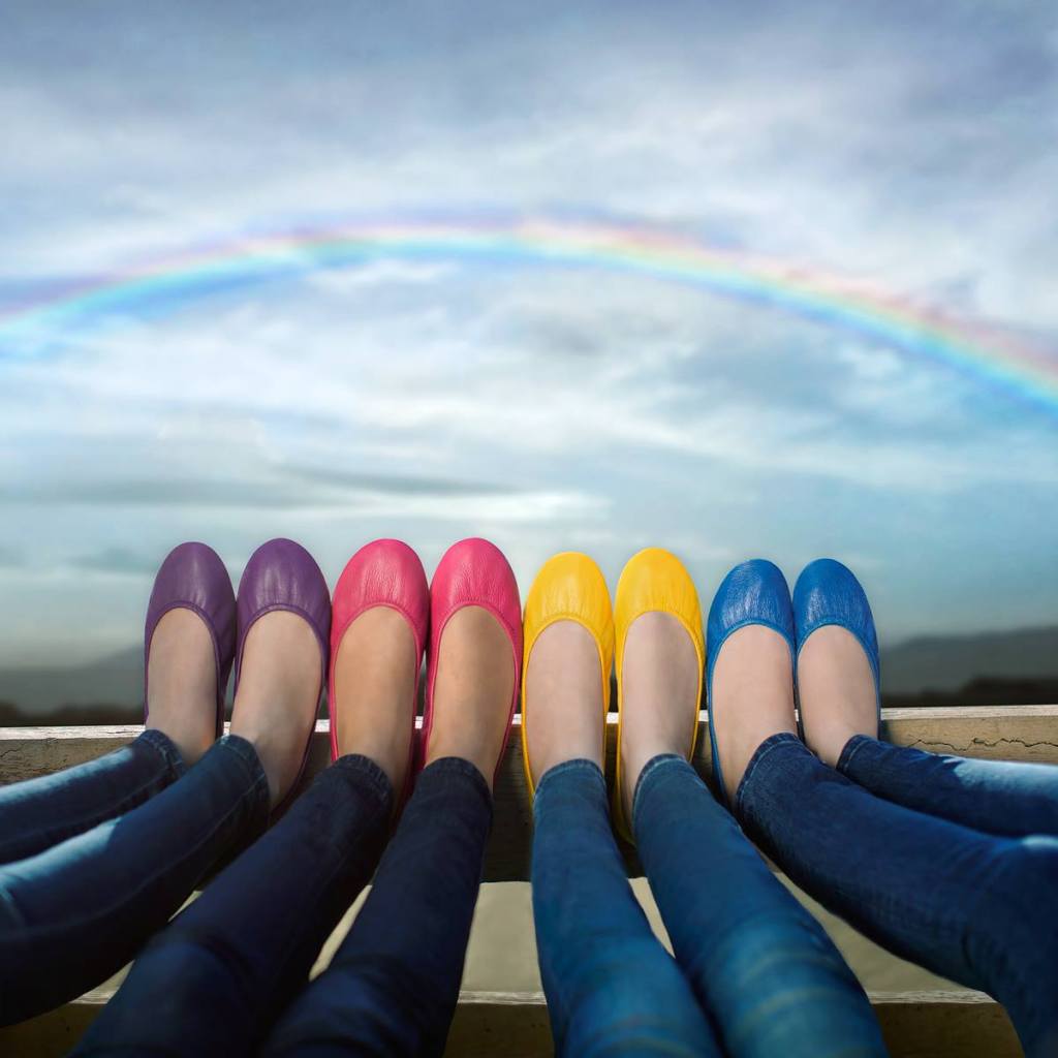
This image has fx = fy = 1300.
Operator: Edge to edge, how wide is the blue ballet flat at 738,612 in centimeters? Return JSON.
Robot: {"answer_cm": 7.2}
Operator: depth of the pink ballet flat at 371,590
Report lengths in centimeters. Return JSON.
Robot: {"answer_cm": 108.0}
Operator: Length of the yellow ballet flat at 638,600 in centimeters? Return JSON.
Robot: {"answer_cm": 25.0}
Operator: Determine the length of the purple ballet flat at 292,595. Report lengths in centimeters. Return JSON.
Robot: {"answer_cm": 22.6}
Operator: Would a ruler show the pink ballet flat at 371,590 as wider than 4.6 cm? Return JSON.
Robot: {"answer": true}
